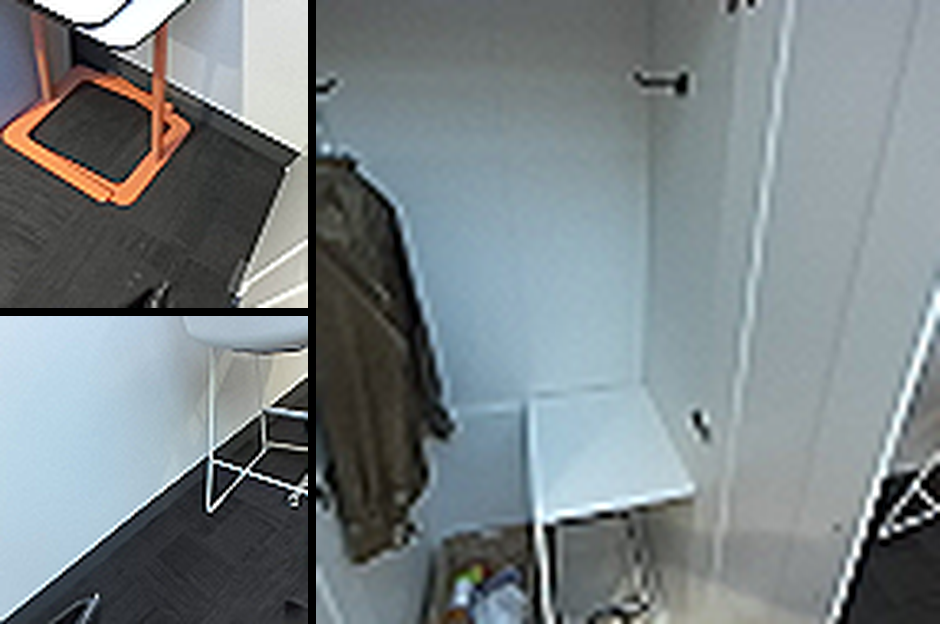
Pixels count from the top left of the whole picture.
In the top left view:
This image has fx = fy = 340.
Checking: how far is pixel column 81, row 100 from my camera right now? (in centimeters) 132.2 cm
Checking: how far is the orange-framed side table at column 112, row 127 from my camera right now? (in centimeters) 126.5 cm
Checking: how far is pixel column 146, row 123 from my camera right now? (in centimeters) 130.0 cm
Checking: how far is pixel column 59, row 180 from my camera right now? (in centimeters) 112.6 cm
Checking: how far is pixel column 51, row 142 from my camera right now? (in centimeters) 120.6 cm
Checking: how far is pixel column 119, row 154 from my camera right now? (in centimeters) 120.8 cm
